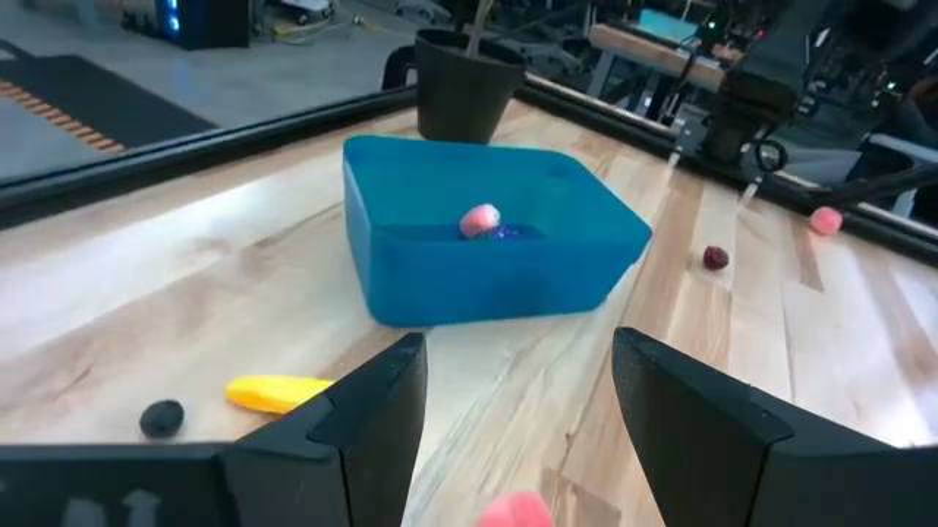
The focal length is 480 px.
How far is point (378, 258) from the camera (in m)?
0.252
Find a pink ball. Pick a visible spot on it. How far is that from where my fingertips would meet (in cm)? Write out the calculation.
Where the fingertips would meet: at (517, 351), depth ≈ 11.0 cm
Pink ball: at (479, 220), depth ≈ 35.9 cm
Ahead = object depth − fingertip depth = 35.9 − 11.0 = 24.9 cm
Right of the fingertips ≈ -0.5 cm
Down from the fingertips ≈ -5.5 cm
Total distance = √(ahead² + right² + down²) = √(24.9² + (-0.5)² + (-5.5)²) = 25.5 cm
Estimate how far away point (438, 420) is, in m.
0.241
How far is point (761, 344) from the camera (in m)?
0.367
